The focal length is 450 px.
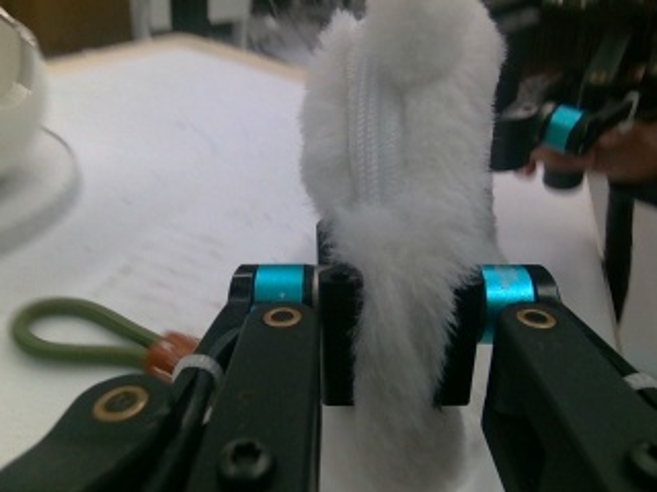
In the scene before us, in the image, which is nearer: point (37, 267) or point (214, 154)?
point (37, 267)

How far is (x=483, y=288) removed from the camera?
0.086 m

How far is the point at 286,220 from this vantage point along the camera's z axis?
288mm

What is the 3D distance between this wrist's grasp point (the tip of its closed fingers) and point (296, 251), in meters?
0.155

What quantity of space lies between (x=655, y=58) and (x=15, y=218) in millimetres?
318

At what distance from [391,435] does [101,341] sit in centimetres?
15.2

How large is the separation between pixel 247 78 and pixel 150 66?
97 mm

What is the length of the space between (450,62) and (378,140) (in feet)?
0.071

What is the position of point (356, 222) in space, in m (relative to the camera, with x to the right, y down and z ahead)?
(0.006, -0.005, 0.090)

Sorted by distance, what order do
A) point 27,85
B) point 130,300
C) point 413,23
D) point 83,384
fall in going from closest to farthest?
point 413,23
point 83,384
point 130,300
point 27,85

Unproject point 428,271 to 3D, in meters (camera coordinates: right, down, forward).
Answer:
(0.019, 0.005, 0.085)

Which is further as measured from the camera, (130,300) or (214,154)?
(214,154)

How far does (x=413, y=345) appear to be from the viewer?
8.5 centimetres

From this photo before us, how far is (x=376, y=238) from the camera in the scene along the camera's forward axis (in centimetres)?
8.8

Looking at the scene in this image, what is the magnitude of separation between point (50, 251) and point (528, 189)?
357mm

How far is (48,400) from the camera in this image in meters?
0.171

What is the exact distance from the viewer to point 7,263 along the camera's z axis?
0.220 m

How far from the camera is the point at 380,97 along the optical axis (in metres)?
0.093

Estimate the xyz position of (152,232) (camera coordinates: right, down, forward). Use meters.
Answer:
(-0.099, -0.008, 0.256)

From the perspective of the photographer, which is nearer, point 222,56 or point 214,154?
point 214,154

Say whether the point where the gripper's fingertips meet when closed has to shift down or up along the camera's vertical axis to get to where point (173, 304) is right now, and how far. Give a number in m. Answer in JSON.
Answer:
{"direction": "down", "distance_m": 0.021}

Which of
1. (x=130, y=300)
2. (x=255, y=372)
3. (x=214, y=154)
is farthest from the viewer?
(x=214, y=154)

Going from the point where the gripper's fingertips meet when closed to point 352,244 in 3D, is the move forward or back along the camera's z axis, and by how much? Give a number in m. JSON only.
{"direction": "back", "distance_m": 0.024}

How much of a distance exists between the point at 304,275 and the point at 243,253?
17.0 centimetres

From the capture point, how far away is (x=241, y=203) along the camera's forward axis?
0.966 feet

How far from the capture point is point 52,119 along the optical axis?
13.34 inches

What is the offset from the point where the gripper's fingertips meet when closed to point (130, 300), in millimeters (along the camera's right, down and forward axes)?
(-108, 18, 102)
